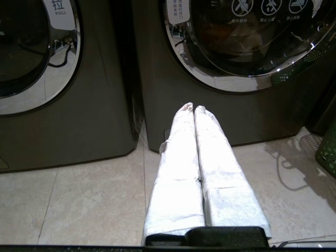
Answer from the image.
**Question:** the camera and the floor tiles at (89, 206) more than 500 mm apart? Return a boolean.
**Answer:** true

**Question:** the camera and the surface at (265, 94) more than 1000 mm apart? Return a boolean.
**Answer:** false

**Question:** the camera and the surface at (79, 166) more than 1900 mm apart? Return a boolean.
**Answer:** false

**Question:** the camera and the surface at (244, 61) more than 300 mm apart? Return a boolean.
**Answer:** true

